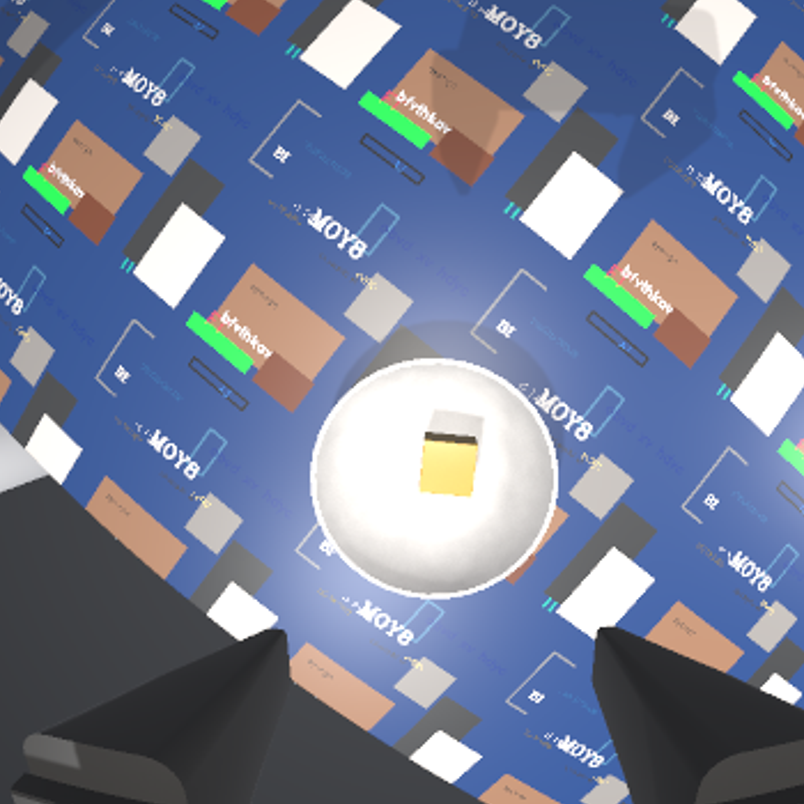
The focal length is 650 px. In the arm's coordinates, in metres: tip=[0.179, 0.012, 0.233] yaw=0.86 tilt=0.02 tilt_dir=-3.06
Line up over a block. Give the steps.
Block: at (449, 465)
Spot straight below the gripper: (445, 461)
Offset right in the picture ≈ 0.003 m
Offset up in the picture ≈ -0.002 m
Picture right, in the arm's axes = (cos(yaw), sin(yaw)) = (cos(0.86), sin(0.86)) = (0.652, 0.758)
Picture up, in the arm's axes = (-sin(yaw), cos(yaw)) = (-0.758, 0.652)
Move = offset right × picture right + offset up × picture up = 0.003 × (0.652, 0.758) + (-0.002) × (-0.758, 0.652) = (0.003, 0.001) m
New position = tip + move = (0.179, 0.012) + (0.003, 0.001) = (0.182, 0.013) m
Distance to move = √(0.003² + 0.001²) = 0.003 m
Lined up already (within 0.02 m)? 0.003 < 0.02, so yes
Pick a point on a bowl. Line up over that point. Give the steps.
Bowl: at (387, 478)
Spot straight below the gripper: (445, 461)
Offset right in the picture ≈ -0.039 m
Offset up in the picture ≈ -0.018 m
Picture right, in the arm's axes = (cos(yaw), sin(yaw)) = (cos(0.86), sin(0.86)) = (0.652, 0.758)
Picture up, in the arm's axes = (-sin(yaw), cos(yaw)) = (-0.758, 0.652)
Move = offset right × picture right + offset up × picture up = -0.039 × (0.652, 0.758) + (-0.018) × (-0.758, 0.652) = (-0.012, -0.041) m
New position = tip + move = (0.179, 0.012) + (-0.012, -0.041) = (0.167, -0.029) m
Distance to move = √((-0.012)² + (-0.041)²) = 0.043 m
Lined up already (within 0.02 m)? 0.043 ≥ 0.02, so no
